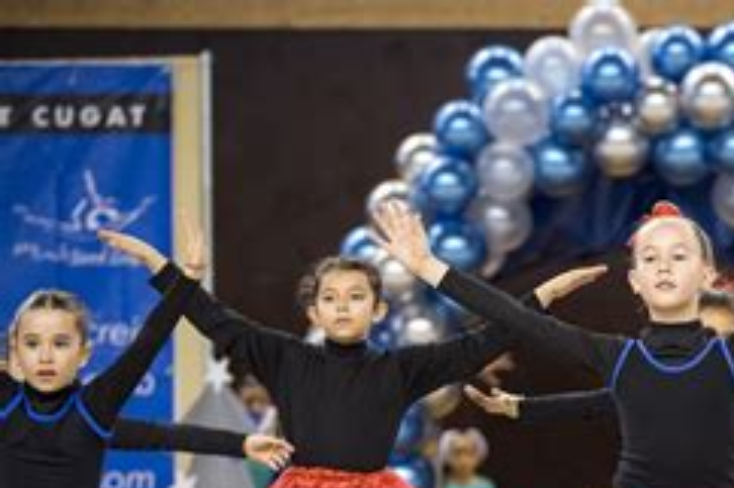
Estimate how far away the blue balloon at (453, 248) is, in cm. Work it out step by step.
Edge pixels: (431, 245), (485, 245)
Physical span ≈ 20.7 cm
Span in the image = 485 - 431 = 54 px
Focal length ≈ 4580 px
Depth = focal length * physical span / span in the image = 4580 * 20.7 / 54 = 1755.7 cm
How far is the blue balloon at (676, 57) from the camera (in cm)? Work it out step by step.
Edge pixels: (647, 53), (704, 53)
Physical span ≈ 22.3 cm
Span in the image = 704 - 647 = 57 px
Depth = focal length * physical span / span in the image = 4580 * 22.3 / 57 = 1791.8 cm
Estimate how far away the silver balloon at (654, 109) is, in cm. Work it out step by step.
Edge pixels: (654, 75), (654, 136)
Physical span ≈ 23.2 cm
Span in the image = 136 - 75 = 61 px
Depth = focal length * physical span / span in the image = 4580 * 23.2 / 61 = 1741.9 cm
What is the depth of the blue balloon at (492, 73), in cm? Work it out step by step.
Edge pixels: (468, 87), (521, 53)
Physical span ≈ 25.2 cm
Span in the image = sqrt((521 - 468)^2 + (87 - 53)^2) = 63 px
Depth = focal length * physical span / span in the image = 4580 * 25.2 / 63 = 1832.0 cm
